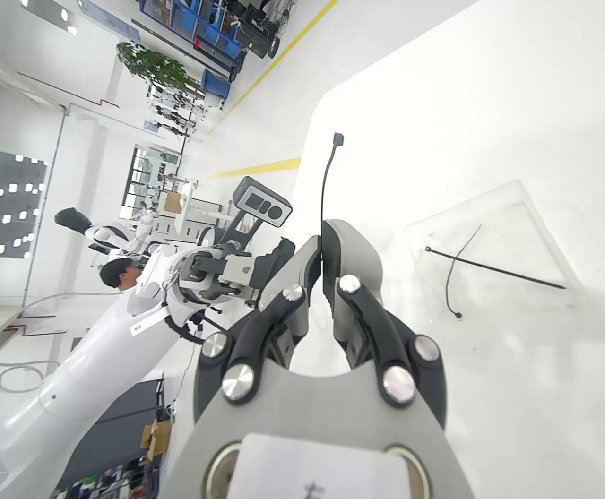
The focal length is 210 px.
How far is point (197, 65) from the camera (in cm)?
428.7
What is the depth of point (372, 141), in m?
0.33
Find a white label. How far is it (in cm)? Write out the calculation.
Location: (274, 467)
Edges: (236, 466), (405, 466)
Size in pixels = 405 − 236 = 169 px
Physical size ≈ 3.5 cm
Depth = focal length × physical size ÷ size in pixels = 210 × 3.5 ÷ 169 = 4.3 cm
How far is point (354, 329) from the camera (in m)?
0.08
